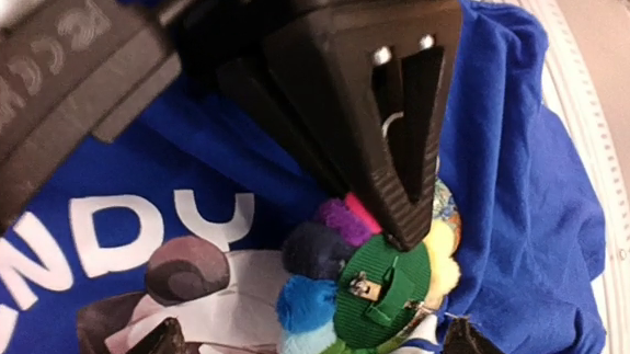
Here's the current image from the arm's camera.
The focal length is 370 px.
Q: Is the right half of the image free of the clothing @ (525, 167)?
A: no
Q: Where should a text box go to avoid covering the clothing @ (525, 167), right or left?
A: left
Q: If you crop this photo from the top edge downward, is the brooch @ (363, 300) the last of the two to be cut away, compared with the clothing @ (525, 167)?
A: yes
